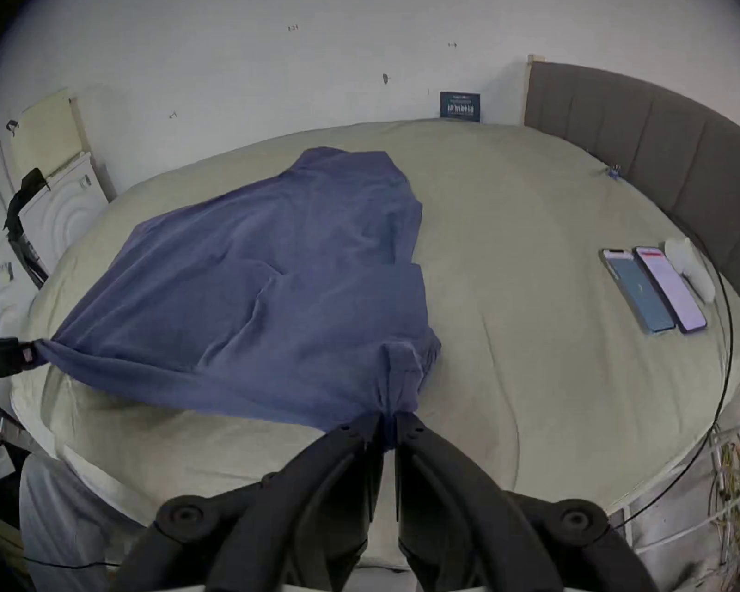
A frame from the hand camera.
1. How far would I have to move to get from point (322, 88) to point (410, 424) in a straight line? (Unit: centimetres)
115.0 cm.
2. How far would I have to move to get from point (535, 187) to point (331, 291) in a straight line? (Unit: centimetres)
40.1 cm.
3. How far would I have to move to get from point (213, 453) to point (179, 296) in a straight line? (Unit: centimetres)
18.3 cm.
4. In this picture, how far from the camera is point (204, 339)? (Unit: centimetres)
22.4 cm.
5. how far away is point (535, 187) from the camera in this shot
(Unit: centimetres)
37.7 cm.
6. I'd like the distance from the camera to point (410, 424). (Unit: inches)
3.7 in.
